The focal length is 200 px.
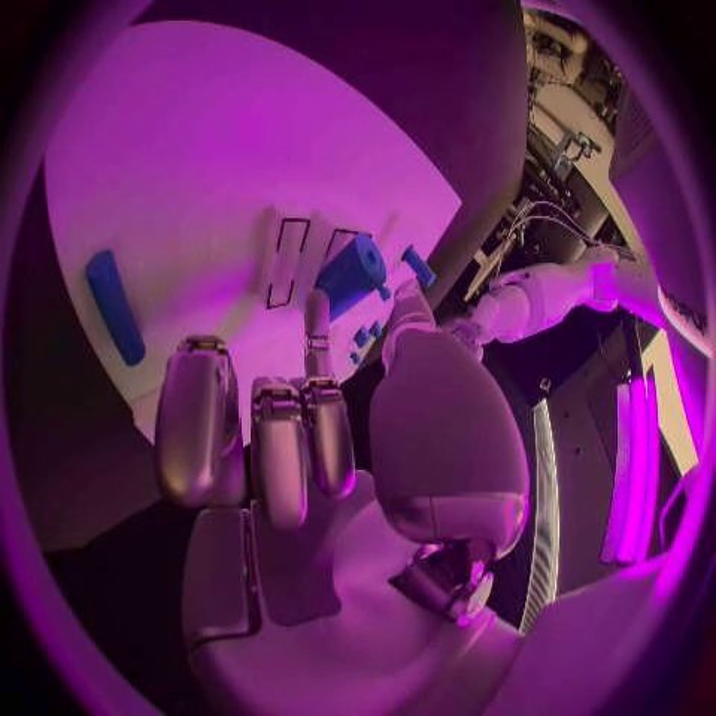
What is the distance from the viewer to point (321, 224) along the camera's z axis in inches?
4.35

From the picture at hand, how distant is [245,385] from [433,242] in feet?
0.973

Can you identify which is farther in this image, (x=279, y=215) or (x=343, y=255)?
(x=343, y=255)

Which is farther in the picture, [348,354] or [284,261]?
[348,354]

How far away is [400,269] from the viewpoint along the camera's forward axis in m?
0.255

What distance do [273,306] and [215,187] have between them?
77 mm

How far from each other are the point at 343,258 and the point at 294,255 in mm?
32

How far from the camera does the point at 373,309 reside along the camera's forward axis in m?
0.284

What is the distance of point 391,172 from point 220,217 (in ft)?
0.412

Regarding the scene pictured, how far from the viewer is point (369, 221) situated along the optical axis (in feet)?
0.508

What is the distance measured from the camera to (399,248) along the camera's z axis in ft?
0.708

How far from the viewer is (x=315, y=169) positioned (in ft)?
0.312

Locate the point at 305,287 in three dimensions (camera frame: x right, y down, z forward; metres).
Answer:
(-0.035, -0.041, 0.141)

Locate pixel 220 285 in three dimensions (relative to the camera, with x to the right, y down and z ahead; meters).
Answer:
(-0.081, -0.035, 0.103)

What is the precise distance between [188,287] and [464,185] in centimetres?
32.6

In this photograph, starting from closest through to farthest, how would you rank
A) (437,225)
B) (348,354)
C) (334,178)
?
1. (334,178)
2. (437,225)
3. (348,354)

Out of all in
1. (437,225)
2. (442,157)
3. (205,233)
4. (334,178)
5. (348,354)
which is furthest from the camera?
(348,354)

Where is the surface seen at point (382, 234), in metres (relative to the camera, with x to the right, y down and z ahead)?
(0.028, -0.095, 0.180)

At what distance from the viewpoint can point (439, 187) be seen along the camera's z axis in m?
0.184

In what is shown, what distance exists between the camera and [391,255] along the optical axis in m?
0.217

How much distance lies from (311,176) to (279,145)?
1.03 inches

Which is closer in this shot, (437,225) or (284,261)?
(284,261)

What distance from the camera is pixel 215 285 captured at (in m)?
0.101
